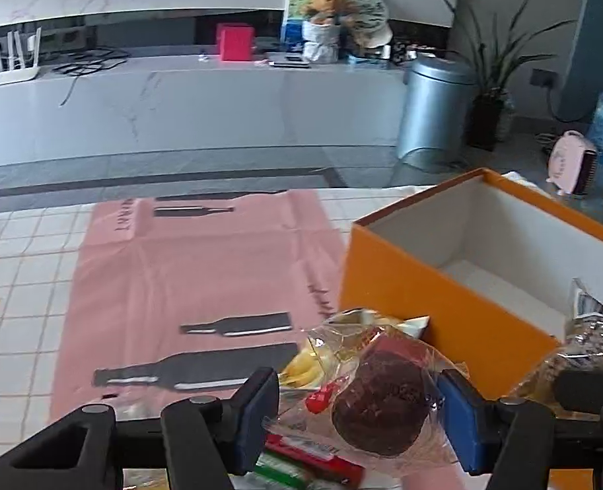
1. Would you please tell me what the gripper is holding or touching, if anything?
The gripper is holding a clear plastic package with a dark reddish-brown item inside.
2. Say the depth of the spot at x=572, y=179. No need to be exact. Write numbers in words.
One hundred seventy-three centimetres.
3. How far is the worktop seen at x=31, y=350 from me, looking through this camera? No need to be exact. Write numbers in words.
Thirty-nine centimetres.
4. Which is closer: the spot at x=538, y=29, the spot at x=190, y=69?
The spot at x=190, y=69.
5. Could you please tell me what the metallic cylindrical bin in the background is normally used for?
It is normally used for holding rubbish.
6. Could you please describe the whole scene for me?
A black gripper with blue inner pads reaches over a table covered with a white checked cloth and a pink cloth printed with dark bottle shapes, with several packaged items nearby. An open orange box with a pale interior sits on the right. Behind the table are a pale marbled ledge with assorted items on it, a metallic bin and a potted plant.
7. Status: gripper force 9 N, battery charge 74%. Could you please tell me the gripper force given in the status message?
The gripper force is 9 N.
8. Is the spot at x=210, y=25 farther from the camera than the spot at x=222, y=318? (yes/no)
Yes.
